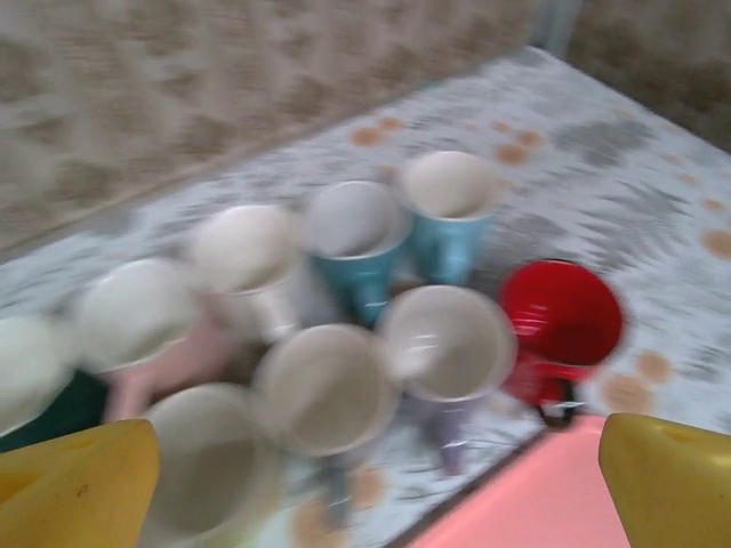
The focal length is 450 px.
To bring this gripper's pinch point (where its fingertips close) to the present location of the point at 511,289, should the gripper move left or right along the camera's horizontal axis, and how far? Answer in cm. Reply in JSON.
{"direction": "right", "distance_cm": 10.5}

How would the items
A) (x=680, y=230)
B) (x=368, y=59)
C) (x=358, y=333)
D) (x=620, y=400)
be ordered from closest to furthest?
(x=358, y=333)
(x=620, y=400)
(x=680, y=230)
(x=368, y=59)

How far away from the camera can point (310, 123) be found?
60.6 cm

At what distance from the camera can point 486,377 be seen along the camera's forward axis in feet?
0.95

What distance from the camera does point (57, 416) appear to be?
0.26 meters

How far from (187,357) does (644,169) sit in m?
0.53

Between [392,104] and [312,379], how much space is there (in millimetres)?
460

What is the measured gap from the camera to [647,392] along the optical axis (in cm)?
35.9

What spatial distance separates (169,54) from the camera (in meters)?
0.45

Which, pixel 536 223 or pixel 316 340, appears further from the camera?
pixel 536 223

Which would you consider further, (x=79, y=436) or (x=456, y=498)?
(x=456, y=498)

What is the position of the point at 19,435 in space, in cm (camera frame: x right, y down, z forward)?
(-19.9, 9.2, 25.1)

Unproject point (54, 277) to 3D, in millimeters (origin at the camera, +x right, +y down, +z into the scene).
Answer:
(-322, 3, 449)

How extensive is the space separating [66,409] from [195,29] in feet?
1.25

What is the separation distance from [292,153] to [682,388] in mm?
470

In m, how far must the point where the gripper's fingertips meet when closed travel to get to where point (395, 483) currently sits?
0.26

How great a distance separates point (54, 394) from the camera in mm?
258

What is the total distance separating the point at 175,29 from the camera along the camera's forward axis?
17.40 inches

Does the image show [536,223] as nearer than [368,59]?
Yes

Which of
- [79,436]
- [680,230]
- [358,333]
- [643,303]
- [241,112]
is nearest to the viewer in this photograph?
[79,436]

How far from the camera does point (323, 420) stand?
0.891ft

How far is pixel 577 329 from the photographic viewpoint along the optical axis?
0.35 m

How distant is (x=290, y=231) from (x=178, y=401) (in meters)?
0.14

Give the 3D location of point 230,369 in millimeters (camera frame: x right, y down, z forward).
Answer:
(-117, 80, 374)

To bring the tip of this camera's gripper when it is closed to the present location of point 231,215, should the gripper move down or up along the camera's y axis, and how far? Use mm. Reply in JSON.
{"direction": "up", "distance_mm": 80}

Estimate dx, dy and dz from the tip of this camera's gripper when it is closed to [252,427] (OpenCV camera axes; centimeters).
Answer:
(-6.9, 5.4, 16.2)

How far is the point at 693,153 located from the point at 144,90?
0.63m
